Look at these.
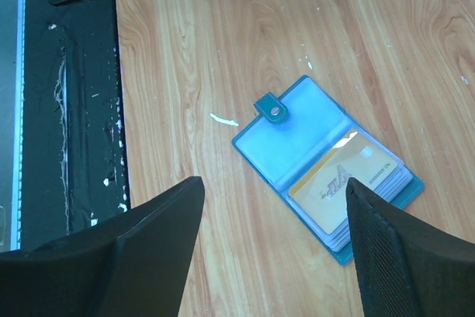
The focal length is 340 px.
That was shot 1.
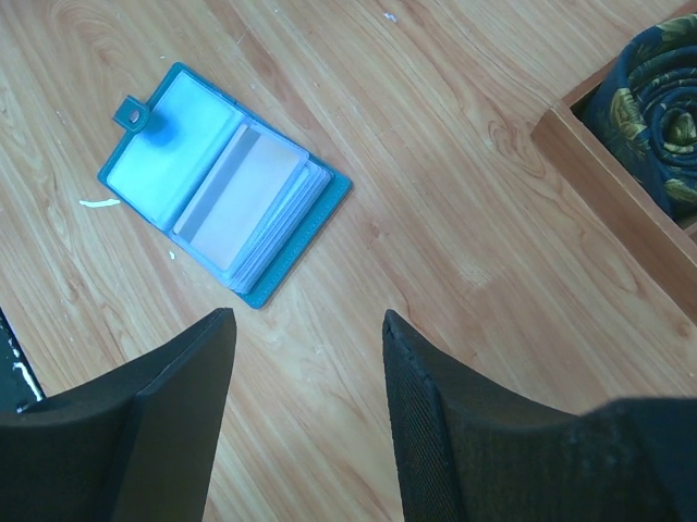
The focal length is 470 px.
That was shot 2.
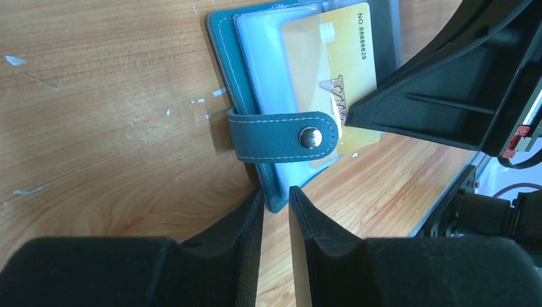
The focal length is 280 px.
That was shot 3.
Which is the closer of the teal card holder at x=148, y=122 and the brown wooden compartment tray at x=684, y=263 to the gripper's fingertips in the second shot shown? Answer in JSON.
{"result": "brown wooden compartment tray"}
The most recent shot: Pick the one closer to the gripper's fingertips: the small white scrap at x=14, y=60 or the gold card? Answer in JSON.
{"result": "gold card"}
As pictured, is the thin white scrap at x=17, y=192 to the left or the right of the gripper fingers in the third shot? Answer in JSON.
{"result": "left"}
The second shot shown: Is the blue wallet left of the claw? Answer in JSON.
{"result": true}
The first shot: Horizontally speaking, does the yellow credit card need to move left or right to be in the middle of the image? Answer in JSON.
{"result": "left"}
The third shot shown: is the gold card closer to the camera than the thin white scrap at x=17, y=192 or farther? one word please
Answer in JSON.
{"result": "farther"}
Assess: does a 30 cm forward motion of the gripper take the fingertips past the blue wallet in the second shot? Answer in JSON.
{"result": true}
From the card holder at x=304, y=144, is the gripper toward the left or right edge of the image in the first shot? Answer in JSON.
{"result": "left"}
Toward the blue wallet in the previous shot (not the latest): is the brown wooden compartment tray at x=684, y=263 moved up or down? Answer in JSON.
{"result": "up"}
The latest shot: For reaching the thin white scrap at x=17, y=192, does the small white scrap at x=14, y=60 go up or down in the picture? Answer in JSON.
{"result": "down"}
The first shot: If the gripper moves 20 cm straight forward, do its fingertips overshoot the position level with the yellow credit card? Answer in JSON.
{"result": true}
